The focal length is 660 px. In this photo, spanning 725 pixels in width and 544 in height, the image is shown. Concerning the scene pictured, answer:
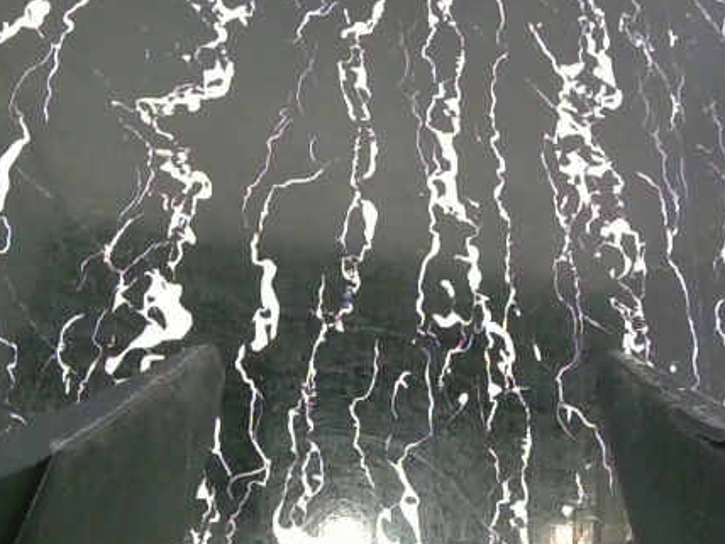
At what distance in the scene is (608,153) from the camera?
0.471 meters

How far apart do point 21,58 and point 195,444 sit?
1.089ft

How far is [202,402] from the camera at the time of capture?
141 millimetres

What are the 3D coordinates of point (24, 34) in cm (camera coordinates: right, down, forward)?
(-19.1, -13.4, 39.1)

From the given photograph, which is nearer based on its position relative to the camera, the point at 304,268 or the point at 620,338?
the point at 304,268

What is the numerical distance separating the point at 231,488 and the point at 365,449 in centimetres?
7.3

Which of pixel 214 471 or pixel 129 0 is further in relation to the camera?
pixel 129 0

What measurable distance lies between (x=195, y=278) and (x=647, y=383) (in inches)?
11.38

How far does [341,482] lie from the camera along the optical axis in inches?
13.88

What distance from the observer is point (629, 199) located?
0.462 metres

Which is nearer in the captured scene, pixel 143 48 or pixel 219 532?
pixel 219 532

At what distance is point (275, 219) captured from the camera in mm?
391

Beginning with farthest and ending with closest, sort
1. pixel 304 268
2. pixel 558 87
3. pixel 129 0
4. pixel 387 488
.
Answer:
pixel 558 87, pixel 129 0, pixel 304 268, pixel 387 488

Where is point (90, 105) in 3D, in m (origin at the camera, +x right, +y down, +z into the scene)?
(-0.153, -0.094, 0.387)

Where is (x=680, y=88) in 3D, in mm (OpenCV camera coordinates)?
(255, -147, 512)

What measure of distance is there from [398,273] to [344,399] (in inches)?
3.26

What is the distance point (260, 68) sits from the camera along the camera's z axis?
0.421m

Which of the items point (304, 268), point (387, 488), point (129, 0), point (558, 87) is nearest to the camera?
point (387, 488)

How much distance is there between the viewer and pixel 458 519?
36.0cm

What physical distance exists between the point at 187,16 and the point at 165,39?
0.023 meters

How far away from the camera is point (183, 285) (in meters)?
0.366

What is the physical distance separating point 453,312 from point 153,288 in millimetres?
171

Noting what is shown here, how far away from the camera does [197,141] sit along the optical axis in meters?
0.395
